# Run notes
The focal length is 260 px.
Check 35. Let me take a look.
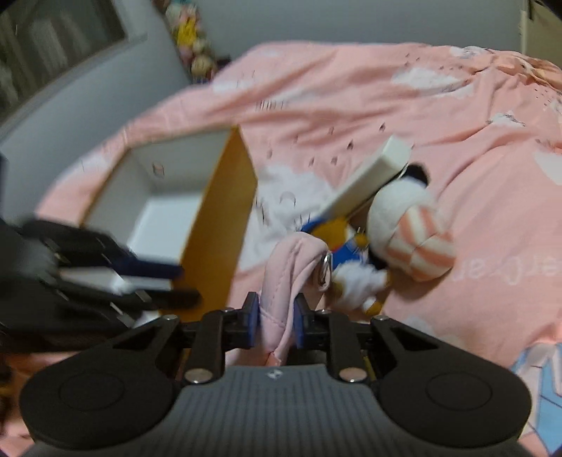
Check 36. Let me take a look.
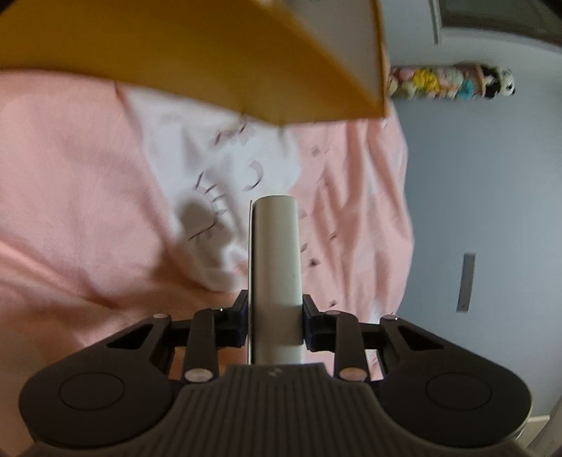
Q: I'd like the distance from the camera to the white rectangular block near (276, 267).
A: 12.9 cm.
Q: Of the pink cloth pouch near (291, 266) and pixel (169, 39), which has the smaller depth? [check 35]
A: The pink cloth pouch near (291, 266).
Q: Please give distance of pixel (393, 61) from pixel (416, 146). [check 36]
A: 69.6 cm.
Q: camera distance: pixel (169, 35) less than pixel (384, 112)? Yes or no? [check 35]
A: No.
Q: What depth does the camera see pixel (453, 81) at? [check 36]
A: 142.4 cm.
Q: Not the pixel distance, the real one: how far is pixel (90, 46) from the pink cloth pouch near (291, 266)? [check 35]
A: 208.2 cm.
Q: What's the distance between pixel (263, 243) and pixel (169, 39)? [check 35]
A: 223.6 cm.
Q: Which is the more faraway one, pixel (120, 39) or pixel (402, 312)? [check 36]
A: Pixel (402, 312).
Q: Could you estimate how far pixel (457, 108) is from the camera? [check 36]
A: 153.6 cm.
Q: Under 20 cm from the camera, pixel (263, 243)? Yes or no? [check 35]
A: No.
